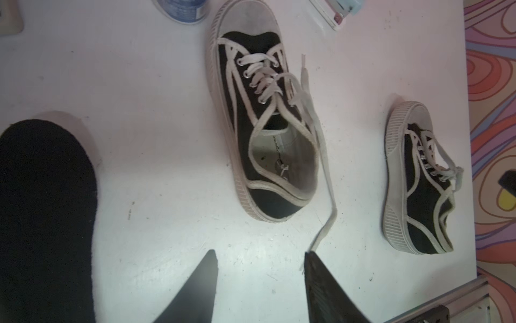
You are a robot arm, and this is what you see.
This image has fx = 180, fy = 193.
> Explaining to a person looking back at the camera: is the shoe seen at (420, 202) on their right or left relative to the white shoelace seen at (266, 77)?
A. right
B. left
B
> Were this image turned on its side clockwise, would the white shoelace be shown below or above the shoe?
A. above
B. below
A
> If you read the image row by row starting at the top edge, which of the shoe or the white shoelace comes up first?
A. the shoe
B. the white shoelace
B
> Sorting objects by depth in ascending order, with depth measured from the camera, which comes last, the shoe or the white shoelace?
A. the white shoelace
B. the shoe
B
